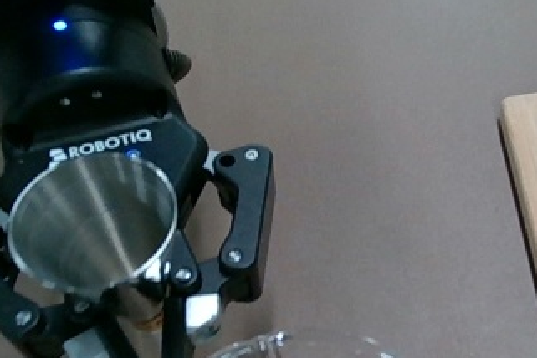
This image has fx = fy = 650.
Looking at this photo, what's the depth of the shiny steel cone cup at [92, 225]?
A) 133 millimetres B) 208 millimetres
B
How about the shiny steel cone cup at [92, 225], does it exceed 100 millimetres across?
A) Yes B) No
B
